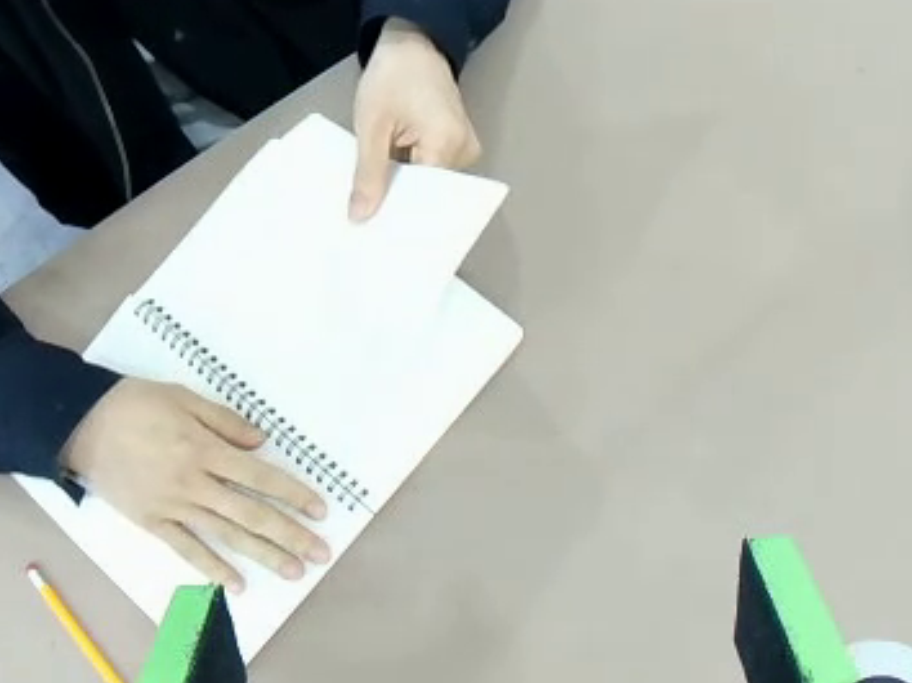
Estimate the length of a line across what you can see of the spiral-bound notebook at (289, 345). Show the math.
Actual span ≈ 20.6 cm
Endpoints: (178, 246), (418, 460)
Apparent span = √((418 - 178)² + (460 - 246)²) = 322 px
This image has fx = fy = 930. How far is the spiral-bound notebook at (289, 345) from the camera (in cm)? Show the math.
Depth = focal length × actual span / apparent span = 930 × 20.6 / 322 = 59.5 cm
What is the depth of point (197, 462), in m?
0.529
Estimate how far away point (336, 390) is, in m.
0.559
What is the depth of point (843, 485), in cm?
51.1
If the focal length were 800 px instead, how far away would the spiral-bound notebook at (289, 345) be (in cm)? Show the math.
Depth = focal length × actual span / apparent span = 800 × 20.6 / 322 = 51.2 cm
